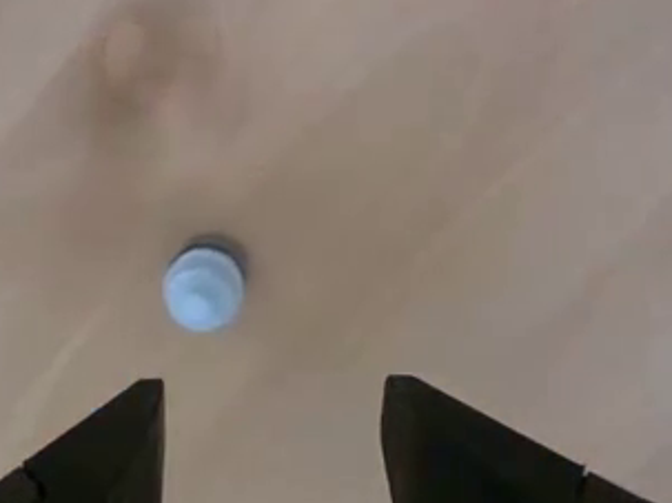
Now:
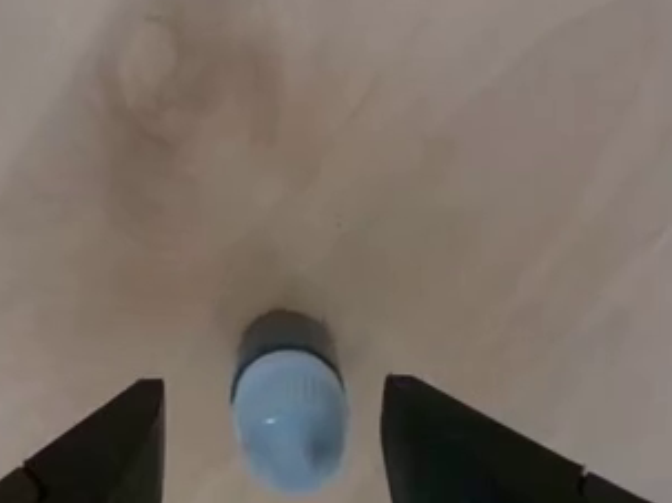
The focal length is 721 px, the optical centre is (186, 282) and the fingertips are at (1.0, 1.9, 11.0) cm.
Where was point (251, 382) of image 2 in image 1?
[181, 274]
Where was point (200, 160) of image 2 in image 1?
[159, 122]
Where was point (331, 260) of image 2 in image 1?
[248, 198]
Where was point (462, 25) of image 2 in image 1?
[346, 35]
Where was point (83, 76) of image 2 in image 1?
[77, 57]
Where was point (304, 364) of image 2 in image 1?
[220, 262]
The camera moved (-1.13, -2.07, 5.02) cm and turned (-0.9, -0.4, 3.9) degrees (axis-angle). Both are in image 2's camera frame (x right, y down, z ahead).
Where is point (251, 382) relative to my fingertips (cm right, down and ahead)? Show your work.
In image 1: (181, 274)
Lens distortion: small
Without the rotation = (181, 274) rotated by (0.9, 0.4, -3.9) degrees = (185, 263)
Disparity in y = 263 - 382 = -119 px
Pixels from centre = 263 - 282 = -19 px
Depth = (focal length * move down - pixels from centre * move ahead) / disparity = (721 * (-2.07) - (-19) * 5.02) / (-119) = (-1492.47 - (-95.38)) / (-119) = -1397.09 / (-119) = 11.7 cm
Right of the camera = (x - centre x) * depth / focal length = (251 - 186) * 11.7 / 721 = 1.1 cm
Down from the camera = (y - centre y) * depth / focal length = (382 - 282) * 11.7 / 721 = 1.6 cm
Offset = (right, down, depth) - fingertips = (1.1, 1.6, 11.7) - (1.0, 1.9, 11.0) = (0.1, -0.3, 0.7) cm
Between the fingers? maybe
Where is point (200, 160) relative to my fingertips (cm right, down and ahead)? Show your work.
In image 1: (159, 122)
Lens distortion: small
Without the rotation = (159, 122) rotated by (0.9, 0.4, -3.9) degrees = (153, 112)
Disparity in y = 112 - 160 = -48 px
Pixels from centre = 112 - 282 = -170 px
Depth = (focal length * move down - pixels from centre * move ahead) / disparity = (721 * (-2.07) - (-170) * 5.02) / (-48) = (-1492.47 - (-853.4)) / (-48) = -639.07 / (-48) = 13.3 cm
Right of the camera = (x - centre x) * depth / focal length = (200 - 186) * 13.3 / 721 = 0.3 cm
Down from the camera = (y - centre y) * depth / focal length = (160 - 282) * 13.3 / 721 = -2.3 cm
Offset = (right, down, depth) - fingertips = (0.3, -2.3, 13.3) - (1.0, 1.9, 11.0) = (-0.7, -4.2, 2.3) cm
Between the fingers? no
